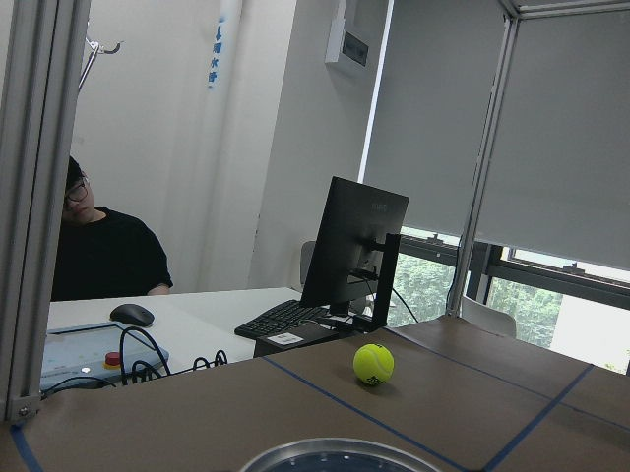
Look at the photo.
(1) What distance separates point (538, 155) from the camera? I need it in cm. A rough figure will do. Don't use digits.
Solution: two hundred fifty-one centimetres
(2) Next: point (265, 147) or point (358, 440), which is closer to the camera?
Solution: point (358, 440)
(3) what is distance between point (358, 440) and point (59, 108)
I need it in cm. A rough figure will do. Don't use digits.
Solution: fifty-two centimetres
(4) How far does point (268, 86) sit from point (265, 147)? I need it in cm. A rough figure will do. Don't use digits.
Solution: thirty-three centimetres
